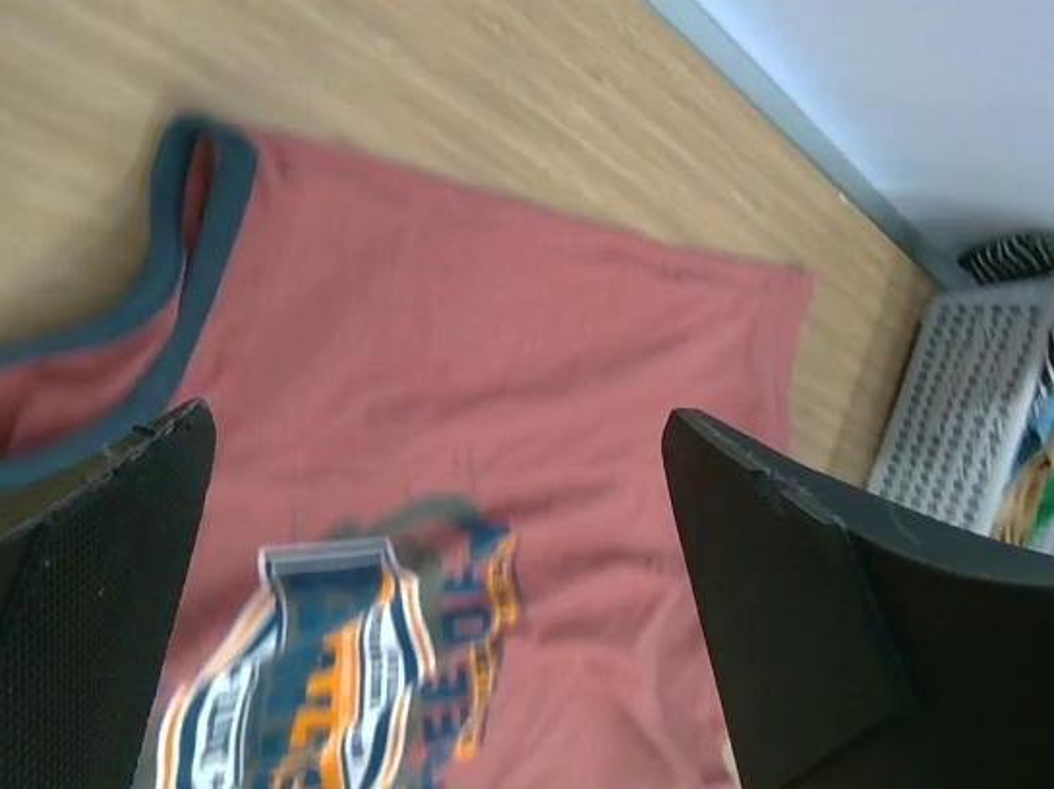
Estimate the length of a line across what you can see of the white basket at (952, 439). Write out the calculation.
True span ~ 10.2 cm
Edge pixels: (907, 367), (1030, 408)
Span in pixels = sqrt((1030 - 907)**2 + (408 - 367)**2) = 130 px
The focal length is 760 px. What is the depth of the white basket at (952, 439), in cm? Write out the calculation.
Distance from the camera = focal length * true span / span in pixels = 760 * 10.2 / 130 = 59.6 cm
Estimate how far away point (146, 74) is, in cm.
27.1
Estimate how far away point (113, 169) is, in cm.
26.9
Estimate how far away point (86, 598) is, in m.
0.097
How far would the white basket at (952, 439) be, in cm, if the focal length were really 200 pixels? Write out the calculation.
Distance from the camera = focal length * true span / span in pixels = 200 * 10.2 / 130 = 15.7 cm
